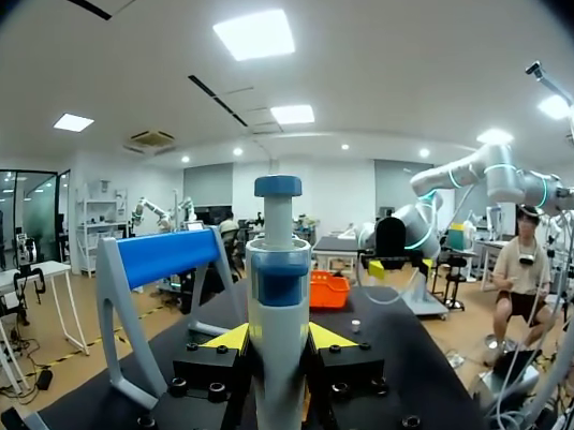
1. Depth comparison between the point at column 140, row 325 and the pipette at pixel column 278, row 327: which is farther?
The point at column 140, row 325.
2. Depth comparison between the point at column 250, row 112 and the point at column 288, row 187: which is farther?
The point at column 250, row 112.
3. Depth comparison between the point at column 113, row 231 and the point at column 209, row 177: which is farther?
The point at column 209, row 177.
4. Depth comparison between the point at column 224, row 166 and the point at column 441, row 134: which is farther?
The point at column 224, row 166.
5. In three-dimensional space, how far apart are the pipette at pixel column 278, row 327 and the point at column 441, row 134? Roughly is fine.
4.6 m.
